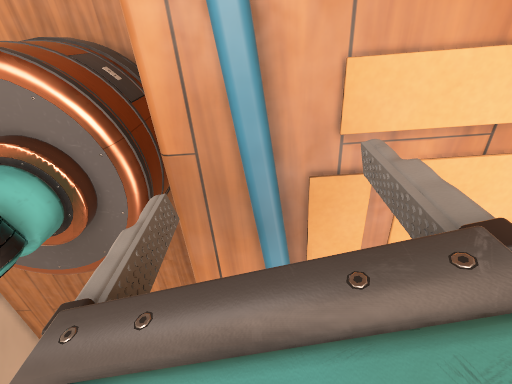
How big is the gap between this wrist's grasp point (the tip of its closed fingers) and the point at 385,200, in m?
0.064

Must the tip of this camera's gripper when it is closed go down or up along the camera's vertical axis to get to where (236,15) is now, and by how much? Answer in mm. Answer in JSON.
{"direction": "up", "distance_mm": 91}

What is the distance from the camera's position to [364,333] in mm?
48

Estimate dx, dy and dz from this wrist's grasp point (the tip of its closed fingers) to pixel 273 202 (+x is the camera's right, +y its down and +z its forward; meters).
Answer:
(0.010, 0.013, 0.054)

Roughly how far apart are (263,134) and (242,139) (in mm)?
15

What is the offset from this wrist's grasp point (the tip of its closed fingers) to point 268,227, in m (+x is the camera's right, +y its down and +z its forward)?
(0.006, 0.034, 0.066)

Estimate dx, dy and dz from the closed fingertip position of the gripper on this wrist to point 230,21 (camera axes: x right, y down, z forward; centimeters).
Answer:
(-1.8, -8.8, -0.7)

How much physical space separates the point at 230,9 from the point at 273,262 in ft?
0.621

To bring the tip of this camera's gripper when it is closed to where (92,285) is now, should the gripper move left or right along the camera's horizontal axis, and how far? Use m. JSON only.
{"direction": "left", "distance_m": 0.066}

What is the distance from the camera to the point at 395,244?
2.42 inches

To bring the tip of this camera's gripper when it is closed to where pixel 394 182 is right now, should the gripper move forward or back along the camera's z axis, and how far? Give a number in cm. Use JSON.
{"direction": "back", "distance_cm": 4.6}

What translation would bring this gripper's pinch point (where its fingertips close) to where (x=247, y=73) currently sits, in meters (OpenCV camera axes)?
(-0.009, -0.066, 0.006)

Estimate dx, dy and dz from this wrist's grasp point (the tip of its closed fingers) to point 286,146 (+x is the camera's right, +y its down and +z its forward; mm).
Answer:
(19, -30, 49)

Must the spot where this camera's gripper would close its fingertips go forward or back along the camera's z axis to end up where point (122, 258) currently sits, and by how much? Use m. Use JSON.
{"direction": "back", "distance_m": 0.041}

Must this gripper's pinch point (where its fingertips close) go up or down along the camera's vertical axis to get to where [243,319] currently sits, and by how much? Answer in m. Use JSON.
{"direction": "down", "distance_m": 0.032}

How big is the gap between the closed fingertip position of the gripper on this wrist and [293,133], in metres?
0.063

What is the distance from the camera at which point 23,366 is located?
0.204 ft

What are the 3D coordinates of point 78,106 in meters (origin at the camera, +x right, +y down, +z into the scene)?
(-0.349, -0.168, 0.525)

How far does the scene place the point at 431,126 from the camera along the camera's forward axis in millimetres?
188
